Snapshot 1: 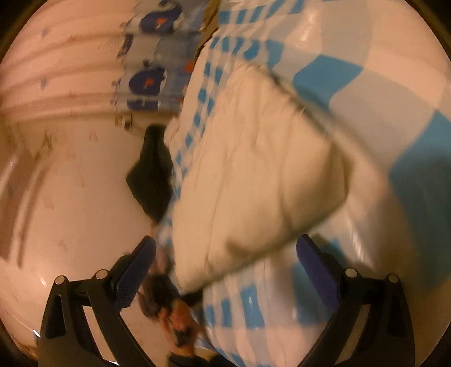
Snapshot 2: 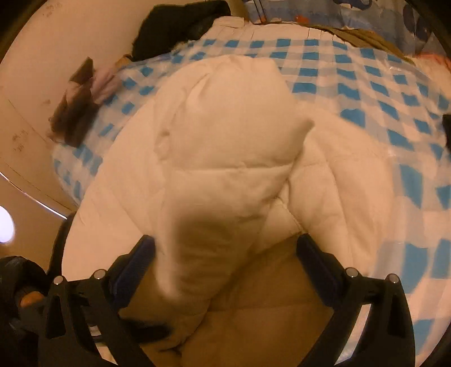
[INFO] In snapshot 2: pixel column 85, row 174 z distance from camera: 36.9cm
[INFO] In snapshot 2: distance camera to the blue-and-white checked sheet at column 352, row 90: 26.3cm
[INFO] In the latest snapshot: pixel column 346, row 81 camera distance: 28.2cm
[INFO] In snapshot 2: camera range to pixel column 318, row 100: 27.3cm
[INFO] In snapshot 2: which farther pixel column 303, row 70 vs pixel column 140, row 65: Pixel column 140, row 65
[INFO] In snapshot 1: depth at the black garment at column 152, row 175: 96.5cm
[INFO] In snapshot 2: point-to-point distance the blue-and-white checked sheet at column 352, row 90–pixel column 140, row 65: 79.9cm
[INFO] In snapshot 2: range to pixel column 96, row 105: 43.1cm
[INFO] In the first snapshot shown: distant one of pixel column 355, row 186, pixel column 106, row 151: Pixel column 106, row 151
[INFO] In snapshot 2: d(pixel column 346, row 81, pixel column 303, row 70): 12.8cm
